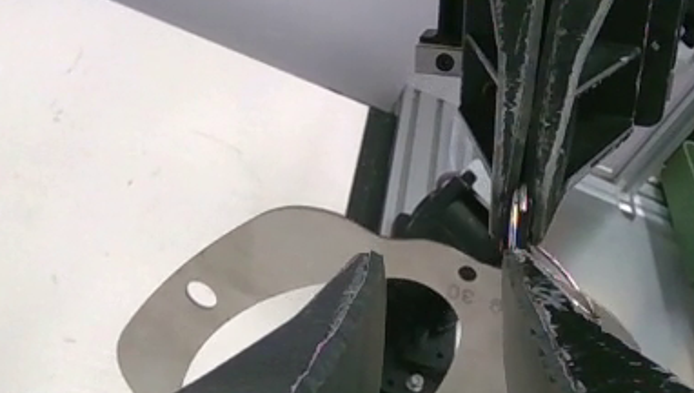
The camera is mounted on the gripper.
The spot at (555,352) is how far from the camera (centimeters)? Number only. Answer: 9.2
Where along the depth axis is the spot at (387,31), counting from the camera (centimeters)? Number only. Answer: 84.7
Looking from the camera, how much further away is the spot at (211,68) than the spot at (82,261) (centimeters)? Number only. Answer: 19.8
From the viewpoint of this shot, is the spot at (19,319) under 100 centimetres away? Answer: yes
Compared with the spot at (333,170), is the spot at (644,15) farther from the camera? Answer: no
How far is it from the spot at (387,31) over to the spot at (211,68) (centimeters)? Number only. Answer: 18.8
